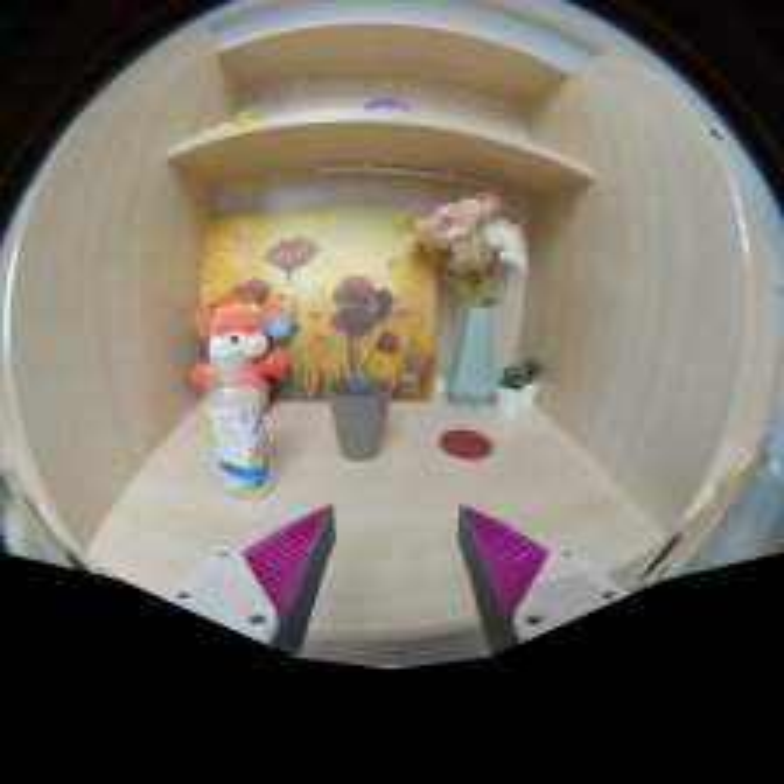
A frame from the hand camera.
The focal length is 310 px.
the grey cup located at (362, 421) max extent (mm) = 125
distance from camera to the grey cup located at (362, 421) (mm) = 396
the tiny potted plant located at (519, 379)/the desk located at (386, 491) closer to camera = desk
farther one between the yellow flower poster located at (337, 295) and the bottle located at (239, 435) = yellow flower poster
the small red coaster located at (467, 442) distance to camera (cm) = 49.1
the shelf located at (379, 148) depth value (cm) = 42.6
